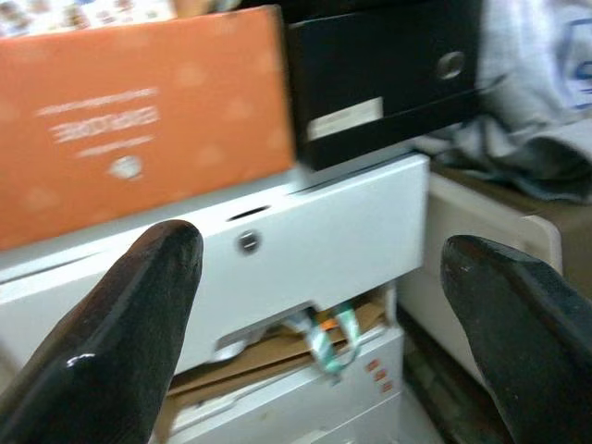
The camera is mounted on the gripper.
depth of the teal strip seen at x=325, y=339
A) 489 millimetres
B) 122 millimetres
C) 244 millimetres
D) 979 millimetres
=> A
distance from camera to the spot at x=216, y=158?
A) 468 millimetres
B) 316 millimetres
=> B
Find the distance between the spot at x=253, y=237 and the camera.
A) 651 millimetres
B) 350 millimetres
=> B
